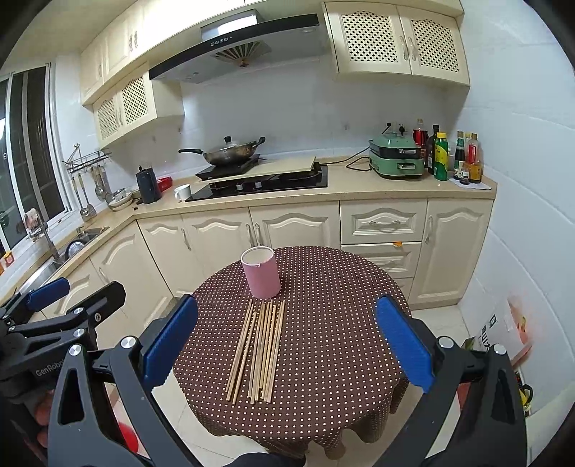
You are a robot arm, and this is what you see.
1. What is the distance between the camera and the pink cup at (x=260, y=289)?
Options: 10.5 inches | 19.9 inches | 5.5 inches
19.9 inches
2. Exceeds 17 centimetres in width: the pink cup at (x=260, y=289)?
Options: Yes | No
No
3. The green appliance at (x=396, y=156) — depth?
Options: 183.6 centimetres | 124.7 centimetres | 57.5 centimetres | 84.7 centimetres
84.7 centimetres
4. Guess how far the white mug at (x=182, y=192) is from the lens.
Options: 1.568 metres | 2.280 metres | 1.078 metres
1.078 metres
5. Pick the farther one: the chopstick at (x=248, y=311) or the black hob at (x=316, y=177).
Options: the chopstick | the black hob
the black hob
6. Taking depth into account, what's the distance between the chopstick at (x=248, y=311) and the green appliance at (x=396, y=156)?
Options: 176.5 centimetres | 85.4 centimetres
85.4 centimetres
